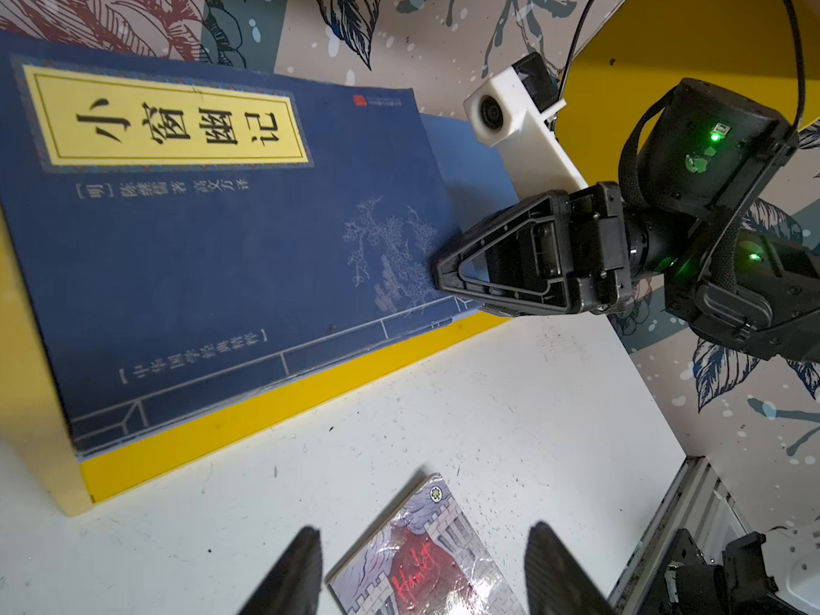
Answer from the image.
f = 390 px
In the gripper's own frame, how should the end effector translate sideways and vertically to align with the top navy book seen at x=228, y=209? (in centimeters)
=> left: 7.8, then up: 5.4
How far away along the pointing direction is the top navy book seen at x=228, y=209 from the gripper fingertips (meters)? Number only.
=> 0.102
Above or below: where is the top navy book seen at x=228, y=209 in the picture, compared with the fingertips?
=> above
